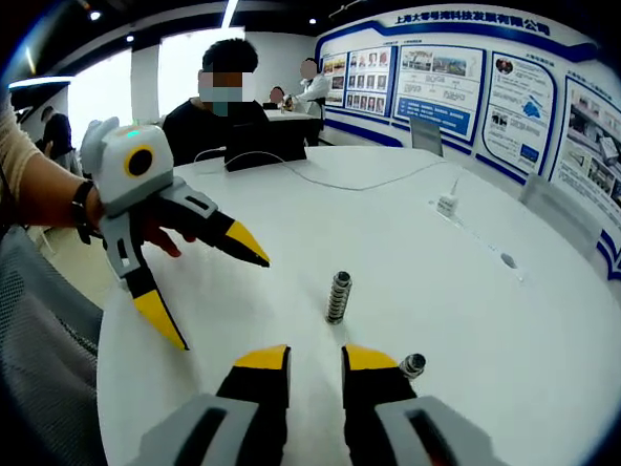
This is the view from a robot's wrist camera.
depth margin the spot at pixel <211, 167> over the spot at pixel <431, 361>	40.9cm
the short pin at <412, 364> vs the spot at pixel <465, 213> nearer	The short pin at <412, 364>
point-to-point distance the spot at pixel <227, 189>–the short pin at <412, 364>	43.6cm
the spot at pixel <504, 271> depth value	25.3cm
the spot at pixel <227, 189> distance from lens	43.2cm
